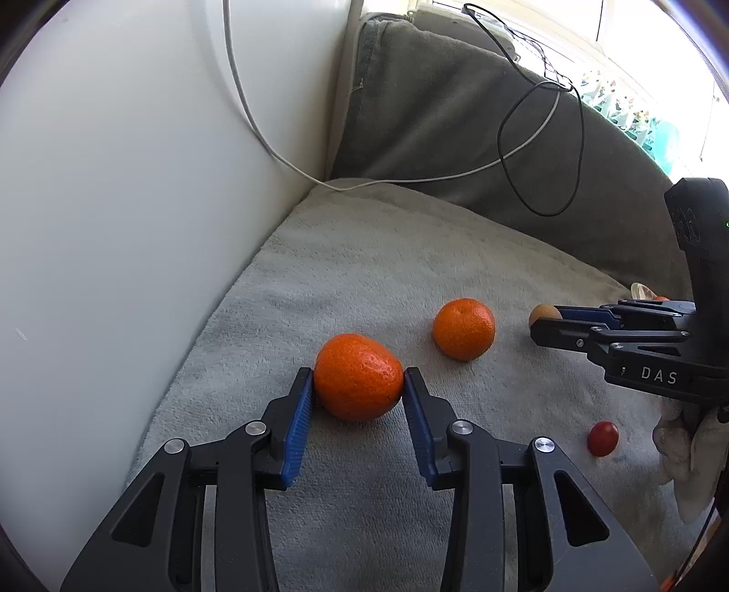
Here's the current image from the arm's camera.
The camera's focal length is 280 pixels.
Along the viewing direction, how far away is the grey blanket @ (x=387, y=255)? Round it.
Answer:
8 inches.
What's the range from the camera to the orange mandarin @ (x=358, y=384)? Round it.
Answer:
4 inches, roughly.
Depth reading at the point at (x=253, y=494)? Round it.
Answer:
Roughly 2 inches from the viewpoint.
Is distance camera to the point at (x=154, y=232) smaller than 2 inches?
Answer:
no
